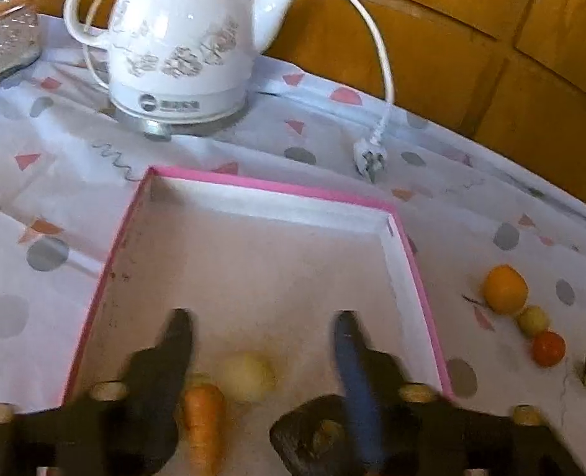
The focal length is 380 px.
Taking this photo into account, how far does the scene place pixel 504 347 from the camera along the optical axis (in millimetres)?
257

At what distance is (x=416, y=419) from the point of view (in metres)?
0.073

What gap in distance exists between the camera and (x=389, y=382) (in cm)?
8.5

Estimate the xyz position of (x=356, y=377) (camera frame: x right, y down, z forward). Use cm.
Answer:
(1.6, 3.5, 9.1)

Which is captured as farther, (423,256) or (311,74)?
(311,74)

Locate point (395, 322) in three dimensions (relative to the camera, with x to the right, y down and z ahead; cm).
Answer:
(6.9, 5.6, 24.4)

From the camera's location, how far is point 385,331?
0.237 meters

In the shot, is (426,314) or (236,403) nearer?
(236,403)

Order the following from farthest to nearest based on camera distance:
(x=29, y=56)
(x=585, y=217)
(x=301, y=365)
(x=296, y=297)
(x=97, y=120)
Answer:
(x=585, y=217)
(x=29, y=56)
(x=97, y=120)
(x=296, y=297)
(x=301, y=365)

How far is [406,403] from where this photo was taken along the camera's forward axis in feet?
0.253

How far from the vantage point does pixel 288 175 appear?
0.304 m

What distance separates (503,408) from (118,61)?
41.9 centimetres

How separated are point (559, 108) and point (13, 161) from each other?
0.624m

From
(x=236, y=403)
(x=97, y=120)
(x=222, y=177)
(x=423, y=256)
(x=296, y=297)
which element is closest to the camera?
(x=236, y=403)

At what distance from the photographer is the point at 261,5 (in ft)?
1.012

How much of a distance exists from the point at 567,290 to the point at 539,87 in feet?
0.829

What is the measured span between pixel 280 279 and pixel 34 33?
45.5 centimetres

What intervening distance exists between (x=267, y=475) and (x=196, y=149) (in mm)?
259

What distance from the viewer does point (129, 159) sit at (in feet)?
0.947

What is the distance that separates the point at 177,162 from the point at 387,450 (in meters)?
0.283

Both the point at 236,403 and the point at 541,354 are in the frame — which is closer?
the point at 236,403

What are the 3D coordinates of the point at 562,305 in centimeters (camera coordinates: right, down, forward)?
(28.0, 7.2, 31.8)

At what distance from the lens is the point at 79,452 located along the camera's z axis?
55 mm
